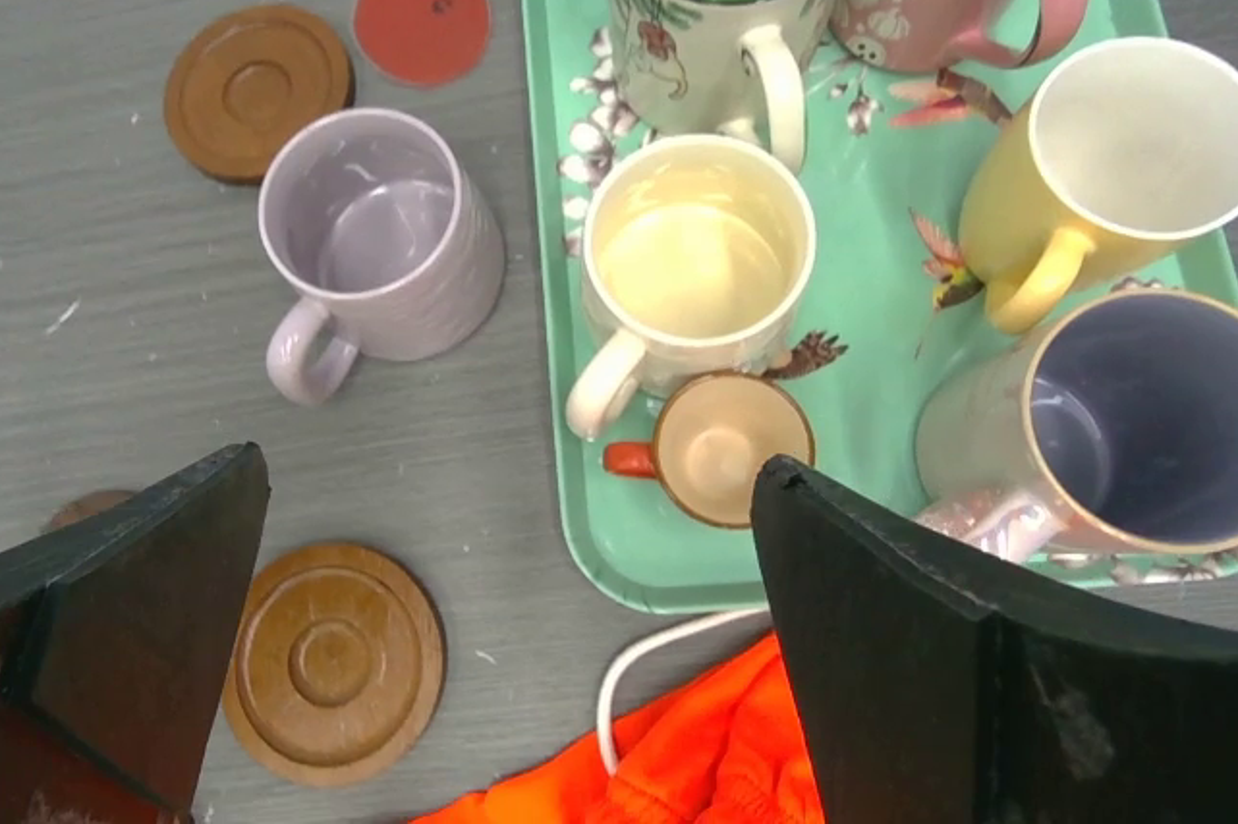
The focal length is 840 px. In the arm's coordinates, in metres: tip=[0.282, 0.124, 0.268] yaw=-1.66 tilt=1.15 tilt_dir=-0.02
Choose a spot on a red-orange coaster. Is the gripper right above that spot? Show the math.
Red-orange coaster: at (420, 4)
Spot straight below the gripper: (593, 552)
Gap right in the picture ≈ -0.091 m
Gap up in the picture ≈ 0.308 m
Picture right, in the arm's axes = (cos(yaw), sin(yaw)) = (cos(-1.66), sin(-1.66)) = (-0.089, -0.996)
Picture up, in the arm's axes = (-sin(yaw), cos(yaw)) = (0.996, -0.089)
Move = gap right × picture right + gap up × picture up = -0.091 × (-0.089, -0.996) + 0.308 × (0.996, -0.089) = (0.315, 0.063) m
Goal = tip + move = (0.282, 0.124) + (0.315, 0.063) = (0.597, 0.187) m
Length of the move = √(0.315² + 0.063²) = 0.321 m
Lined up (within 0.02 m)? 0.321 ≥ 0.02, so no
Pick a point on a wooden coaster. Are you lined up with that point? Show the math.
Wooden coaster: at (261, 80)
Spot straight below the gripper: (593, 552)
Gap right in the picture ≈ -0.180 m
Gap up in the picture ≈ 0.264 m
Picture right, in the arm's axes = (cos(yaw), sin(yaw)) = (cos(-1.66), sin(-1.66)) = (-0.089, -0.996)
Picture up, in the arm's axes = (-sin(yaw), cos(yaw)) = (0.996, -0.089)
Move = gap right × picture right + gap up × picture up = -0.180 × (-0.089, -0.996) + 0.264 × (0.996, -0.089) = (0.279, 0.156) m
Goal = tip + move = (0.282, 0.124) + (0.279, 0.156) = (0.561, 0.280) m
Length of the move = √(0.279² + 0.156²) = 0.320 m
Lined up (within 0.02 m)? 0.320 ≥ 0.02, so no
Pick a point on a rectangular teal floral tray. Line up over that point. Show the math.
Rectangular teal floral tray: at (902, 128)
Spot straight below the gripper: (593, 552)
Gap right in the picture ≈ 0.161 m
Gap up in the picture ≈ 0.206 m
Picture right, in the arm's axes = (cos(yaw), sin(yaw)) = (cos(-1.66), sin(-1.66)) = (-0.089, -0.996)
Picture up, in the arm's axes = (-sin(yaw), cos(yaw)) = (0.996, -0.089)
Move = gap right × picture right + gap up × picture up = 0.161 × (-0.089, -0.996) + 0.206 × (0.996, -0.089) = (0.191, -0.179) m
Goal = tip + move = (0.282, 0.124) + (0.191, -0.179) = (0.473, -0.055) m
Length of the move = √(0.191² + (-0.179)²) = 0.262 m
Lined up before moving (within 0.02 m)? 0.262 ≥ 0.02, so no
